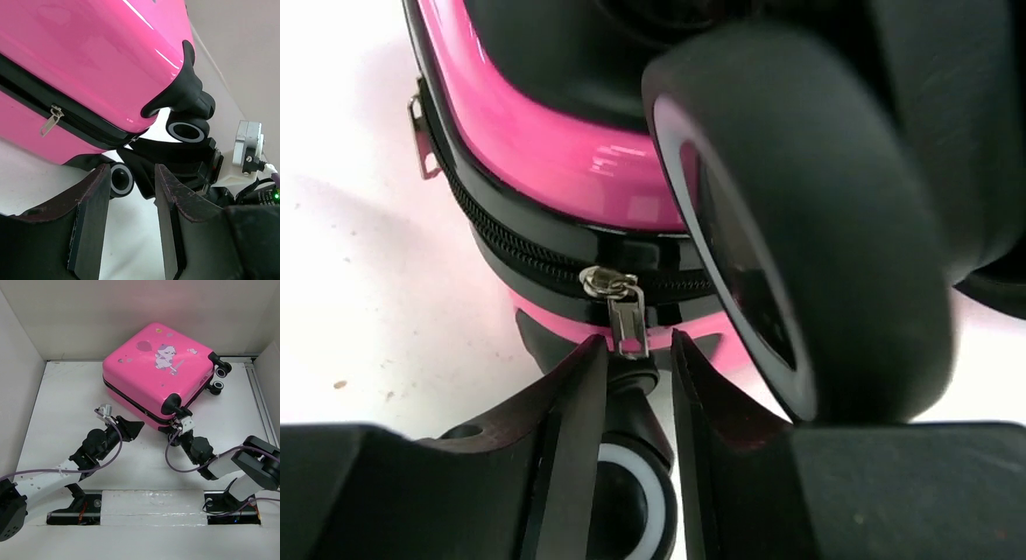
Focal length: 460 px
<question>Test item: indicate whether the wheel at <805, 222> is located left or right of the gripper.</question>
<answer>Right!</answer>
